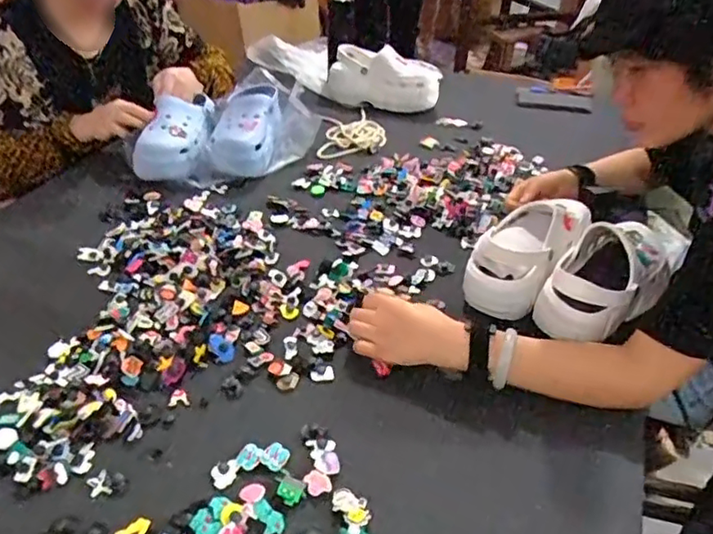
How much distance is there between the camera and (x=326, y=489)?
58.0cm

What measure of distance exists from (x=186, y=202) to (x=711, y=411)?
90.7 cm

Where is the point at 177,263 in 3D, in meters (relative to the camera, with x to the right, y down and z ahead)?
(-0.251, -0.005, 0.838)

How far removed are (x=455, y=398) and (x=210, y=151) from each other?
597 mm

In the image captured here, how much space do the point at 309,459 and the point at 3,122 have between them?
91.0cm

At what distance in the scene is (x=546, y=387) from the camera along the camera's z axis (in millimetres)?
669

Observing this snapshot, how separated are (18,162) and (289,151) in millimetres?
516

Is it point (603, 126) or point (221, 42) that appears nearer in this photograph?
point (603, 126)

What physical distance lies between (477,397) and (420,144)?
0.632 m

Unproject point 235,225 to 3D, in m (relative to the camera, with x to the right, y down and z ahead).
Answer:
(-0.187, -0.064, 0.923)

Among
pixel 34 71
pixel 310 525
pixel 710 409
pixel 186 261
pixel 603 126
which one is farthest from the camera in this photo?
pixel 603 126

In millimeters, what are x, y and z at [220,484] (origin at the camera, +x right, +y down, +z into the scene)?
(-134, 214, 586)

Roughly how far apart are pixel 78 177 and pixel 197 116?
0.238 m

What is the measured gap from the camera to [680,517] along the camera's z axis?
1205mm

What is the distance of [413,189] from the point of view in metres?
1.005

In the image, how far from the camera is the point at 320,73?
1.385 meters

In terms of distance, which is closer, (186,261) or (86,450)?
(86,450)

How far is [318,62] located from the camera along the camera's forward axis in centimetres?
140.0

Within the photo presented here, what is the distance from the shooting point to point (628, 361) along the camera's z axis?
0.653 meters

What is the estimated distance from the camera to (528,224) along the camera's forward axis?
85.0 centimetres

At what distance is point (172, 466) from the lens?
60.0 cm

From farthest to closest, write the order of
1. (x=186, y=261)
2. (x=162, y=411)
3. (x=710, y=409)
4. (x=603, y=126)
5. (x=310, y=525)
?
(x=603, y=126), (x=710, y=409), (x=186, y=261), (x=162, y=411), (x=310, y=525)

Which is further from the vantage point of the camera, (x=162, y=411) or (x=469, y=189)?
(x=469, y=189)
